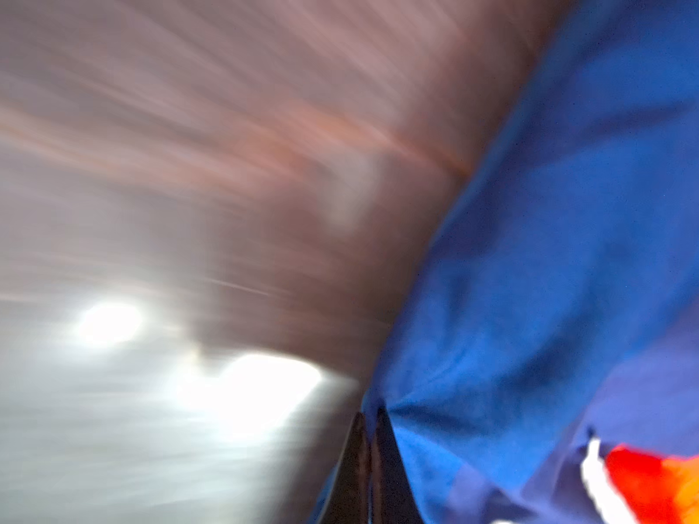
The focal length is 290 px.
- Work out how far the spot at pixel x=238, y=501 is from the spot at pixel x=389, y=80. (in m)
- Close to 0.145 m.
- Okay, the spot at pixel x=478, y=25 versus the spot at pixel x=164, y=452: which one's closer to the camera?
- The spot at pixel x=478, y=25.
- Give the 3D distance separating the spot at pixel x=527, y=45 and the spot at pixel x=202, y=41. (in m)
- I get 0.082 m.
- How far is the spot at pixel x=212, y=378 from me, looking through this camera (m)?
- I'd say 0.094 m.
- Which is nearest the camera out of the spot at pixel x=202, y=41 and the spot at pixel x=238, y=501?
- The spot at pixel x=202, y=41 is nearer the lens.
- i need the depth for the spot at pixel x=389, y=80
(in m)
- 0.075 m from the camera.
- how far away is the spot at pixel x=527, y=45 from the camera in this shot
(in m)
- 0.077 m or so.
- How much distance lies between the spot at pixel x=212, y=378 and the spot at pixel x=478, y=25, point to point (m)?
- It's about 0.120 m.
